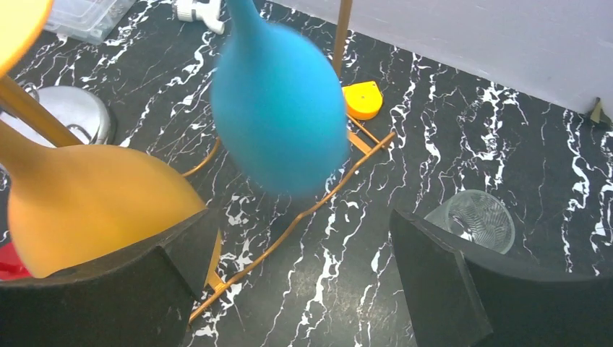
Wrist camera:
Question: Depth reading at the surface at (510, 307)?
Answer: Around 62 millimetres

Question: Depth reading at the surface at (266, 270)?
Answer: Around 372 millimetres

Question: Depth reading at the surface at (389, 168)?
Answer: Around 440 millimetres

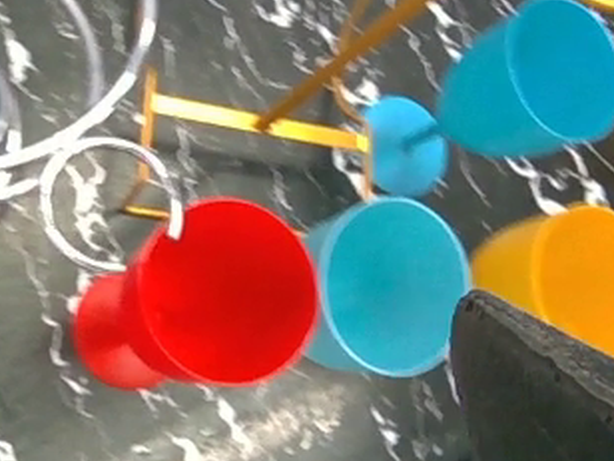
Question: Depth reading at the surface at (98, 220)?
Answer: Around 523 millimetres

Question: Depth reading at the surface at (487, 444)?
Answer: Around 138 millimetres

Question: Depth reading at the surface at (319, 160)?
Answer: Around 602 millimetres

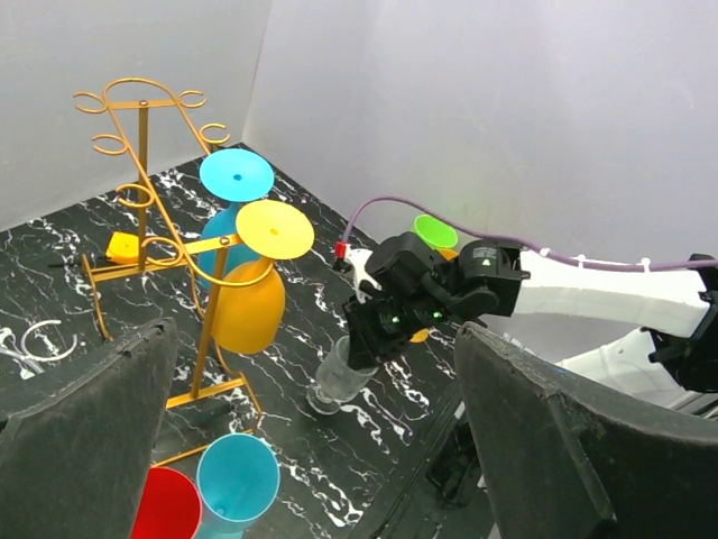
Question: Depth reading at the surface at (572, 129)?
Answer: Around 753 millimetres

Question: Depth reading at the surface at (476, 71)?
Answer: Around 787 millimetres

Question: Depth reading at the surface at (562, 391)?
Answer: Around 92 millimetres

